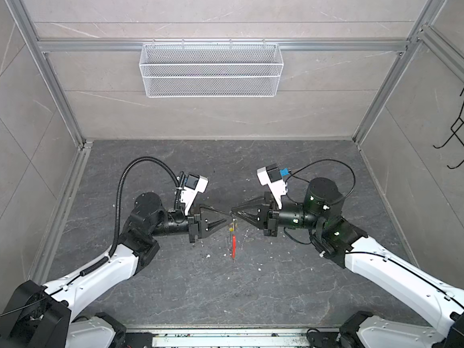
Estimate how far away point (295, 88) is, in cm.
107.5
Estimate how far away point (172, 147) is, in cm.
120.3
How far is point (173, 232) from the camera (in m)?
0.660
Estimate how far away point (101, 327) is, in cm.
61.7
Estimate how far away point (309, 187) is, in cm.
58.6
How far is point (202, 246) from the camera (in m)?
0.933
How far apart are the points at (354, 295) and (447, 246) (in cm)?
29.8
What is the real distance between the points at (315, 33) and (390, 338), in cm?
83.1
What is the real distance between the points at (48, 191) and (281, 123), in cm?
92.8
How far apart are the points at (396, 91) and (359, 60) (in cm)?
19.0
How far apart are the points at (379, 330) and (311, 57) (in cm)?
80.6
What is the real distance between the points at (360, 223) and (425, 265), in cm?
22.5
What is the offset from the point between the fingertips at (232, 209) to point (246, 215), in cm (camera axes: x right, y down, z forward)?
3.3, 1.2, -0.2
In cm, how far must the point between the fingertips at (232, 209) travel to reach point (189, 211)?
10.0
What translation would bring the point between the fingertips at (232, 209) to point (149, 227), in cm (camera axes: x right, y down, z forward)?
-18.1, 2.8, -5.3
